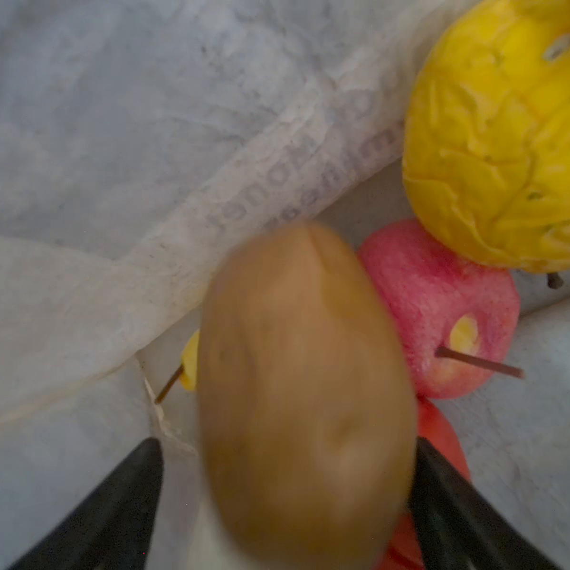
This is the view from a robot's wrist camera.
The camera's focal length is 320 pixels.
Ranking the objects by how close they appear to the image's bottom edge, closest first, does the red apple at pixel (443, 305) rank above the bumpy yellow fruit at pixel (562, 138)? yes
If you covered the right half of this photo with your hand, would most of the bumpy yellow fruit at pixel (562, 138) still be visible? no
